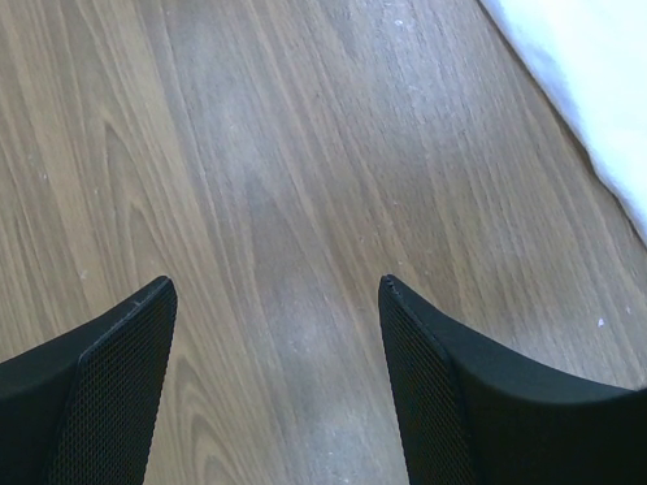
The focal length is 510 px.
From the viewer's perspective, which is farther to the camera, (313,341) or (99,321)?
(313,341)

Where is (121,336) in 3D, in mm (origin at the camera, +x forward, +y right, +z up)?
(104, -42, -19)

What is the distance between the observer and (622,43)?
0.196 meters

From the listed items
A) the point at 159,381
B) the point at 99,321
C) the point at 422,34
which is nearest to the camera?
the point at 99,321

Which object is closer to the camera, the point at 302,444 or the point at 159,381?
the point at 159,381

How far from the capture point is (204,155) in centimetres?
24.5

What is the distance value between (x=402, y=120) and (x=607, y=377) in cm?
13.5

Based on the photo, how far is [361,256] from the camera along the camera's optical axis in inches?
9.11

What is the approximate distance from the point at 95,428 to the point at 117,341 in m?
0.017

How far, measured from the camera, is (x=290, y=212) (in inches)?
9.34

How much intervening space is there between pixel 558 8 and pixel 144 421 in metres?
0.205

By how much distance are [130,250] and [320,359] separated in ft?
0.364

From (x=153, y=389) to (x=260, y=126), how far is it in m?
0.144

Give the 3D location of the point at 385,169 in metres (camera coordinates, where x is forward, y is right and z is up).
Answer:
(0.226, 0.027, 0.032)

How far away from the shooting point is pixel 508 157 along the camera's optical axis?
215 mm

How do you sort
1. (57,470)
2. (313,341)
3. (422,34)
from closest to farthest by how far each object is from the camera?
(57,470), (422,34), (313,341)

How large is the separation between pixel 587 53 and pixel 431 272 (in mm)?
105

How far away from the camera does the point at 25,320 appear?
27.5cm

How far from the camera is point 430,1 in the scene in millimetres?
217

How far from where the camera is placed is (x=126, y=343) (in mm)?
107

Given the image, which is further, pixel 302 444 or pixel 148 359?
pixel 302 444

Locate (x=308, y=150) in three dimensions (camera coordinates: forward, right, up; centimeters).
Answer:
(23.3, -0.7, 4.2)

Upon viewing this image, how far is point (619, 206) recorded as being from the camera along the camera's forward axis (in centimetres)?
20.8
